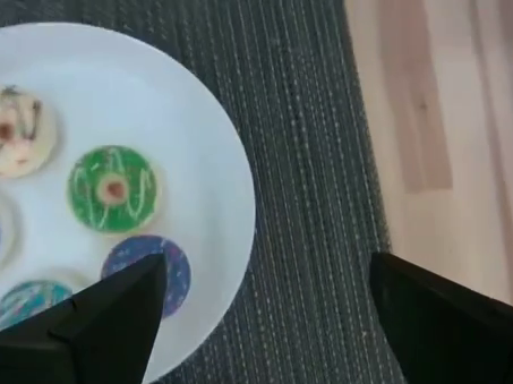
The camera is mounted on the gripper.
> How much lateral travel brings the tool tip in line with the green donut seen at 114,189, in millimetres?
left 75mm
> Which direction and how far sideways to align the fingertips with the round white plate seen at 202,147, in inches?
left 1.2in
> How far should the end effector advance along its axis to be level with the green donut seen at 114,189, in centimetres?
8.6cm
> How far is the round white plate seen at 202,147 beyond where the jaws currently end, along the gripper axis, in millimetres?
118mm
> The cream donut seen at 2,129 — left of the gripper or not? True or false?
true
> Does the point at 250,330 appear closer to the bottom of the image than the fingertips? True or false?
true
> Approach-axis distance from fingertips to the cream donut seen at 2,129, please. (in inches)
3.5in
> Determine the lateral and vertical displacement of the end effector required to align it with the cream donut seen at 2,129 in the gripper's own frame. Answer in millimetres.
left 130mm, then up 30mm
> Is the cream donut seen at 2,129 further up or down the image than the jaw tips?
up
